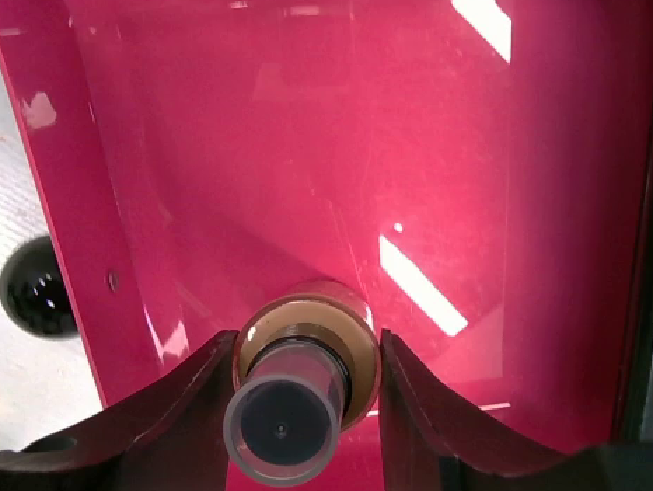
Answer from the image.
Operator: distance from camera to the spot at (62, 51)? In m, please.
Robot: 0.143 metres
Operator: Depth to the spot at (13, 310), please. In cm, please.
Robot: 15.0 centimetres
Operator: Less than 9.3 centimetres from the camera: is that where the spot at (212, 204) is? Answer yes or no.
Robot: no
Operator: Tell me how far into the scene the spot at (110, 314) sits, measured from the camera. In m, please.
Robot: 0.154 metres
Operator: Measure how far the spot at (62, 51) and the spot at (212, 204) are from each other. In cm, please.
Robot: 5.7 centimetres
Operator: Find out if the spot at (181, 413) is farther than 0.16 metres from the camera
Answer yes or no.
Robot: no
